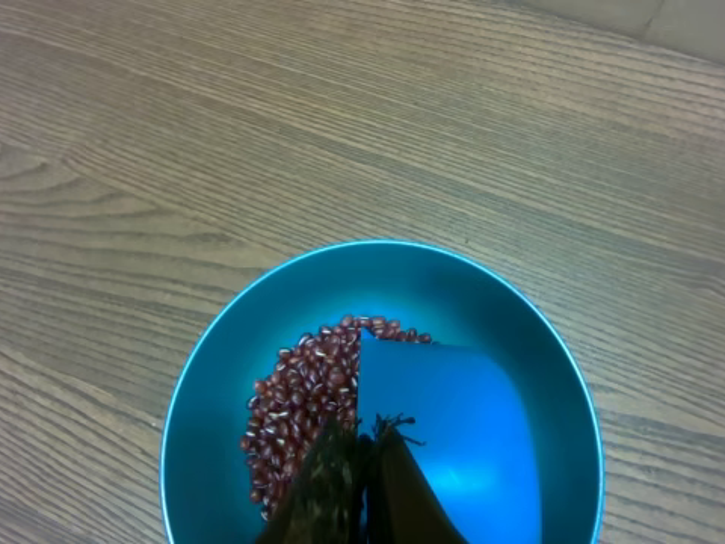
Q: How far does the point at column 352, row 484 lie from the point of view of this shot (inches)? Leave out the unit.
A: 2.7
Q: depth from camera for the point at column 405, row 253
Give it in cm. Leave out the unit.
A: 21.0
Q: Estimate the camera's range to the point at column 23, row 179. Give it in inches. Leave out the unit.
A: 13.6
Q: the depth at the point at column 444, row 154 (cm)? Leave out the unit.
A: 33.6
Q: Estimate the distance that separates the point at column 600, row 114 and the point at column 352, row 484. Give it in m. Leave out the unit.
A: 0.348
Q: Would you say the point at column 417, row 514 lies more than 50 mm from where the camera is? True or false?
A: True.
